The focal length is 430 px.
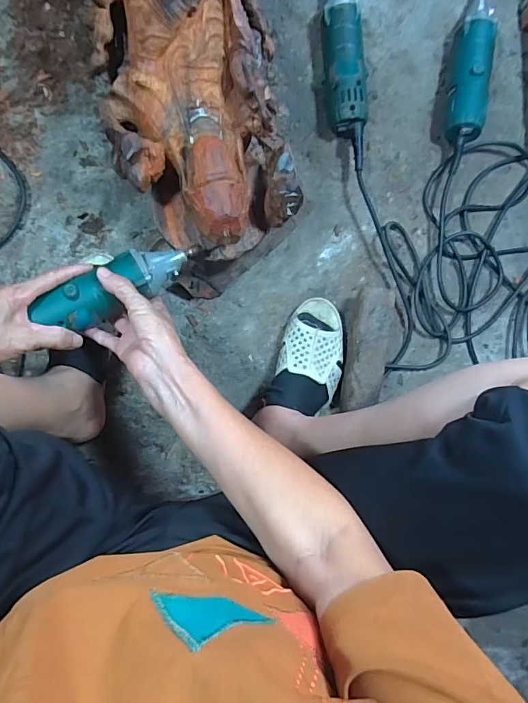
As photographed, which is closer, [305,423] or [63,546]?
[63,546]

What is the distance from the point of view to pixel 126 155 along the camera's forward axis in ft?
1.446

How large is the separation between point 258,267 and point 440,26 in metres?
0.428

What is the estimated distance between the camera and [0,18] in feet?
1.882

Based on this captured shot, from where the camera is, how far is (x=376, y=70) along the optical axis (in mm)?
634

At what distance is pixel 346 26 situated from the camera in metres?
0.578

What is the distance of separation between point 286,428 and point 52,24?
0.599 metres

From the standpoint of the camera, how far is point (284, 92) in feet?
2.026

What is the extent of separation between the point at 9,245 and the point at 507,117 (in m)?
0.726

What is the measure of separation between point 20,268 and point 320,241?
411mm

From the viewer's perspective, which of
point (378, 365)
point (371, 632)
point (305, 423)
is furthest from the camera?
point (378, 365)

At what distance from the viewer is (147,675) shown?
19.5 centimetres

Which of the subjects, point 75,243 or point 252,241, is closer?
point 252,241

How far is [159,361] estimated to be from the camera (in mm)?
414

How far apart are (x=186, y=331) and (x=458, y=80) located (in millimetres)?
500

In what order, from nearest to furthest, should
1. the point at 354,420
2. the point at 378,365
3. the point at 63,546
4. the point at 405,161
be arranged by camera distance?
the point at 63,546 → the point at 354,420 → the point at 378,365 → the point at 405,161

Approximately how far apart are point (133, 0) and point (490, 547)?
57.3 cm

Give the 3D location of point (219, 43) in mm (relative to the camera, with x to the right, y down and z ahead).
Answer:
(-46, -313, 459)

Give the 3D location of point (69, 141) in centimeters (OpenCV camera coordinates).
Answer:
(-25.8, -27.7, 58.4)

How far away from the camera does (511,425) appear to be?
27.5cm

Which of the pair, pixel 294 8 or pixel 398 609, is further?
pixel 294 8

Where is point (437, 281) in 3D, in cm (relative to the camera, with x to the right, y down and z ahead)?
(25.3, -10.1, 64.2)

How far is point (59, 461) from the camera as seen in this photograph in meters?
0.334
